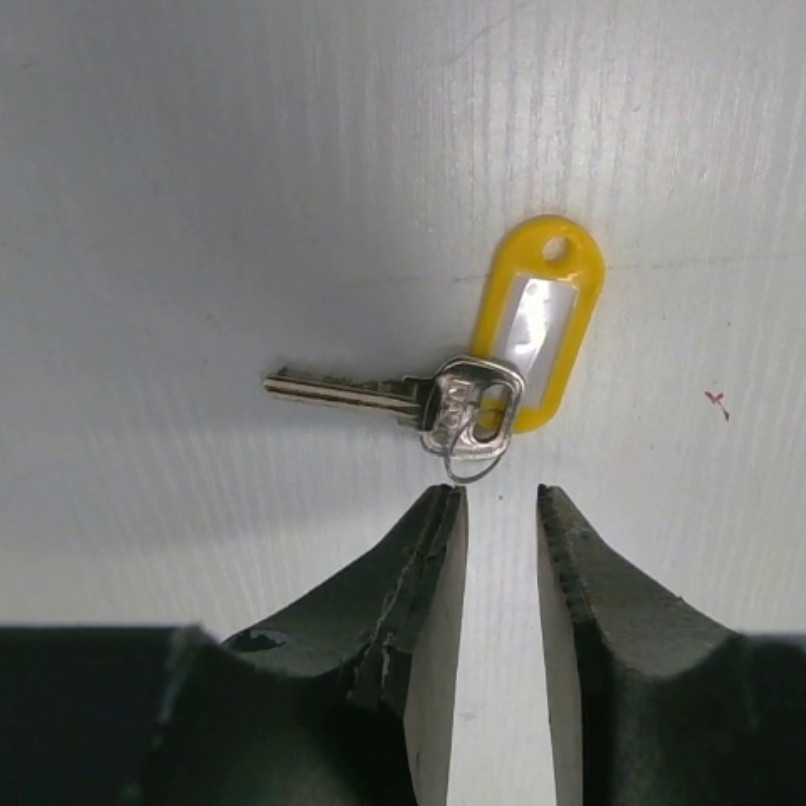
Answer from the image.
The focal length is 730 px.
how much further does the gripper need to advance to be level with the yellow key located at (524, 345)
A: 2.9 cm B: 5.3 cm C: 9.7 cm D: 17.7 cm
A
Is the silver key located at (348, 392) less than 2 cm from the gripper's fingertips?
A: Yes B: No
B
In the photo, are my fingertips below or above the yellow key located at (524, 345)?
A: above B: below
B
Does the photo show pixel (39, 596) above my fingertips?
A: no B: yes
A
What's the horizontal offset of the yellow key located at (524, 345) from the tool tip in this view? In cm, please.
0.5 cm right
